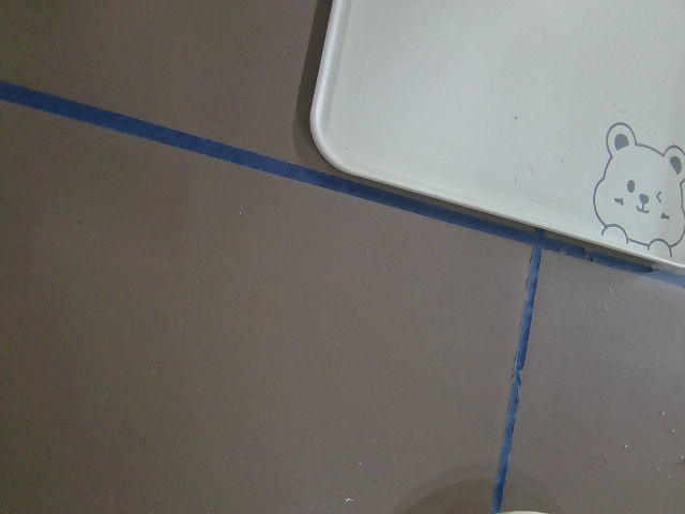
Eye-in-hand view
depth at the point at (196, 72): 30.0 cm
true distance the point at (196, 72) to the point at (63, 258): 13.3 cm
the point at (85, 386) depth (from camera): 27.8 cm
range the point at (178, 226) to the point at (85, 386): 10.3 cm
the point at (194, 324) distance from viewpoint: 29.9 cm
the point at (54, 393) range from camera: 27.2 cm
